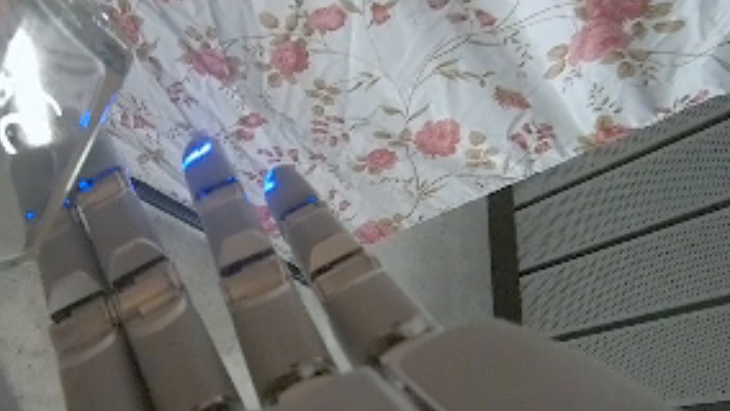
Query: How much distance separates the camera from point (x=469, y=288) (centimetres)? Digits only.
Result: 172.0
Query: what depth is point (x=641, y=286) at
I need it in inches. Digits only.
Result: 60.8
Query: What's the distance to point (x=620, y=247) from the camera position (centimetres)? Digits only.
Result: 162.2
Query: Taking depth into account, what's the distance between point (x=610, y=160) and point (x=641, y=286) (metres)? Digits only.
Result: 0.337
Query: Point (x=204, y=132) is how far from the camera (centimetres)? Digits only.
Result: 82.8
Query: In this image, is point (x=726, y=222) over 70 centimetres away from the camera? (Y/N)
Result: Y
